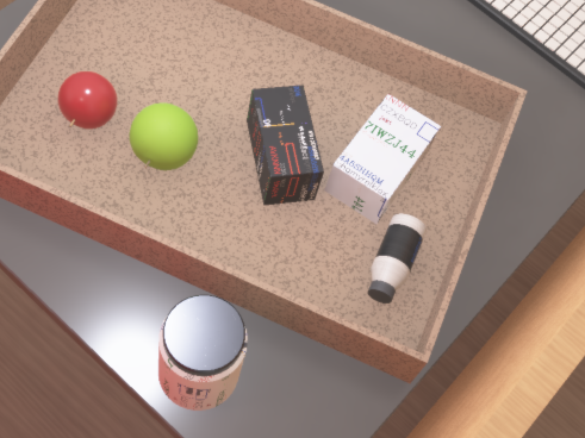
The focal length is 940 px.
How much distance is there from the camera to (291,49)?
1.263m

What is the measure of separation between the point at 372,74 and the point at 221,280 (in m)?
0.389

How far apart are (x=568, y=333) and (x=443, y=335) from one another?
1.791ft

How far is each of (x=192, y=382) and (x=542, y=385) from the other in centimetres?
46.2

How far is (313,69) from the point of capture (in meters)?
1.253

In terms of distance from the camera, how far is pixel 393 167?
3.682ft

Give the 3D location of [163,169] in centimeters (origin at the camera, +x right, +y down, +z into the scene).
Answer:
(-15.4, -5.9, 112.2)

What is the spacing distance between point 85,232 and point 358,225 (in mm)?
328

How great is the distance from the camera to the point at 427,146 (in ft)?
3.777

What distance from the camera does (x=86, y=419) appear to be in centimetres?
160.8

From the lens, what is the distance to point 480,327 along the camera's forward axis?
1.788 metres

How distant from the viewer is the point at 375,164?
1.120 meters

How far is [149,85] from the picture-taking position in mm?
1205

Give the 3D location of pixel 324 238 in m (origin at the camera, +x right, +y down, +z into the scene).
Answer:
(0.039, 0.024, 1.139)

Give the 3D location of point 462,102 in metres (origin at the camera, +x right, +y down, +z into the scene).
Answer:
(0.228, -0.155, 1.251)

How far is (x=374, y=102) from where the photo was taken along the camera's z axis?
1241mm
